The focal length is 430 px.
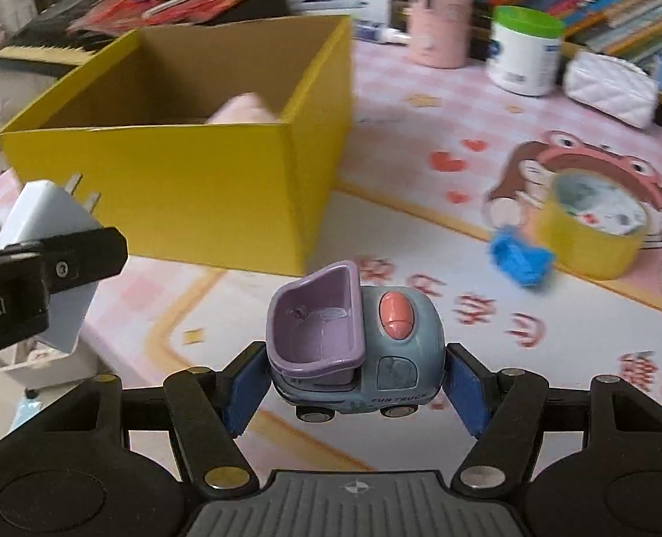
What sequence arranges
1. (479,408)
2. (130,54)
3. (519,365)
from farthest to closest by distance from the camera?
(130,54)
(519,365)
(479,408)

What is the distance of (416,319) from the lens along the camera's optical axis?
12.3 cm

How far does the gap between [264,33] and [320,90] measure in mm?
157

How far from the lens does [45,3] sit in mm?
1708

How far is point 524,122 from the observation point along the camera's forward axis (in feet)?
1.442

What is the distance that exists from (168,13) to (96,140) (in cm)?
54.5

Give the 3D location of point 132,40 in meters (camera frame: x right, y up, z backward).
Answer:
(-0.215, 0.240, -0.383)

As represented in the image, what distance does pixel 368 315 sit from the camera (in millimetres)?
124

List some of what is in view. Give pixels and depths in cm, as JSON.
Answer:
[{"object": "clip", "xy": [521, 261], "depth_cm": 27.6}, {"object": "toy truck", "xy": [355, 336], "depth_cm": 11.5}, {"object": "tape roll", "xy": [594, 226], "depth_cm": 27.6}, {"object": "table cover", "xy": [632, 328], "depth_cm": 25.4}]

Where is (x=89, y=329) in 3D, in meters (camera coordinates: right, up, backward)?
(-0.176, -0.046, -0.280)

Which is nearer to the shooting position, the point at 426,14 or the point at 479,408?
the point at 479,408

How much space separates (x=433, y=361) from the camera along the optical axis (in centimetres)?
11.9

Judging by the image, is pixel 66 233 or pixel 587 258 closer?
pixel 66 233

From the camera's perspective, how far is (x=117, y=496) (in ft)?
0.165

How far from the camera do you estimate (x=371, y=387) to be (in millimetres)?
119

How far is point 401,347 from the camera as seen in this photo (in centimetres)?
11.9

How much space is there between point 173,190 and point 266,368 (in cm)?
17.1

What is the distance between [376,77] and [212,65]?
8.50 inches
